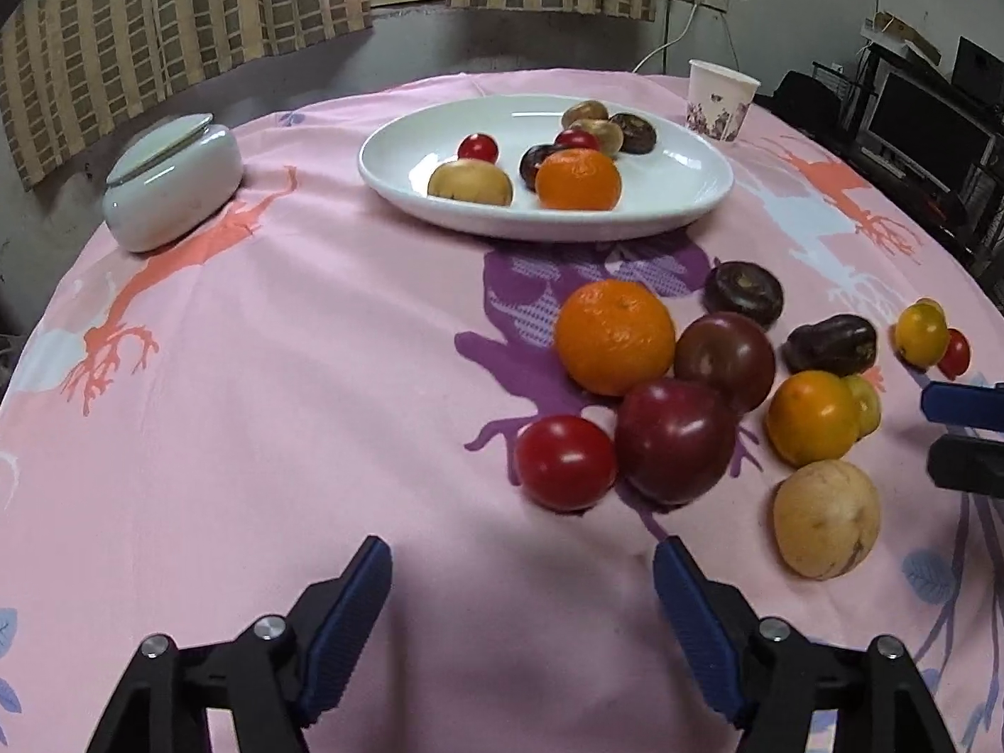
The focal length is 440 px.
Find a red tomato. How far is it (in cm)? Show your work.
Position in the image: (566, 462)
Edges: (513, 463), (617, 463)
Size in pixels = 617 - 513 = 104 px
Real size ≈ 3.1 cm
Depth = focal length × real size / size in pixels = 440 × 3.1 / 104 = 13.1 cm
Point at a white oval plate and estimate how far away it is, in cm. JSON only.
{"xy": [671, 182], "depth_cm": 26.8}
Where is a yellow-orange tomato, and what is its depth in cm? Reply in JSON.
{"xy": [813, 418], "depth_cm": 13.0}
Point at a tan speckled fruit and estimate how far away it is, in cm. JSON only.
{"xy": [827, 519], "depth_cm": 10.8}
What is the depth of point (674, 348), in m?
0.152
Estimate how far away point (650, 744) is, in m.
0.098
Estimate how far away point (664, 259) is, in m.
0.218
